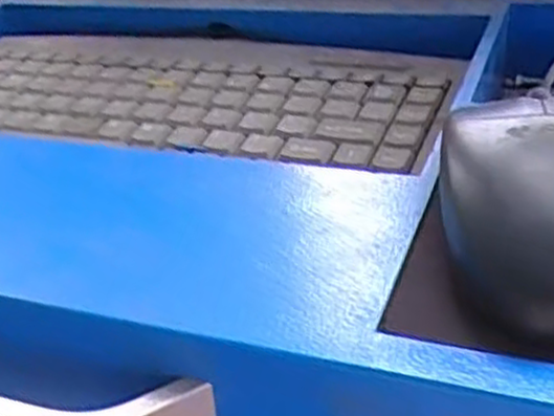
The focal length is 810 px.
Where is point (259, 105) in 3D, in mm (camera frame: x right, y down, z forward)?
(-9, -49, 386)

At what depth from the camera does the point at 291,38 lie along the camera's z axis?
448 mm

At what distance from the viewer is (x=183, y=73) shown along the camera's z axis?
1.392 feet

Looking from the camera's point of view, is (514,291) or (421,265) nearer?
(514,291)

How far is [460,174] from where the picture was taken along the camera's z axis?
232mm

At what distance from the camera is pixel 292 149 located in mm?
351

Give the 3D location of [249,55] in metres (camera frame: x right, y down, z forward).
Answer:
(-0.015, -0.082, 0.435)

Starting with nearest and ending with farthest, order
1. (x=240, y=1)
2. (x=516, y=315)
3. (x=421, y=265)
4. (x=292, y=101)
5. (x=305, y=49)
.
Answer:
(x=516, y=315) < (x=421, y=265) < (x=292, y=101) < (x=305, y=49) < (x=240, y=1)

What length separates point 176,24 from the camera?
0.478m

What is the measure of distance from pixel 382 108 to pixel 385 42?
0.071 meters

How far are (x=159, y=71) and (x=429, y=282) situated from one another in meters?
0.243

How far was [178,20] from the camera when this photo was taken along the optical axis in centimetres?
48.1

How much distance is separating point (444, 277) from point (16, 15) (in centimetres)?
36.9

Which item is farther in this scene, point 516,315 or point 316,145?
point 316,145

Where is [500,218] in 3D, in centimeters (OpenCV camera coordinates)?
(6.0, 0.3, 22.1)

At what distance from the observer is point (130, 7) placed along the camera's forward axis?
497 millimetres

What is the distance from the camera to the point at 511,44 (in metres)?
0.394

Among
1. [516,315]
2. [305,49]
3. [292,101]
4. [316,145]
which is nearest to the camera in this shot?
[516,315]

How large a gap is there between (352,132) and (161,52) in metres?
0.145

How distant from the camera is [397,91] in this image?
384 millimetres

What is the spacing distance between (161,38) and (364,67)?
128 mm

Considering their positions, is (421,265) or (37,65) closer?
(421,265)
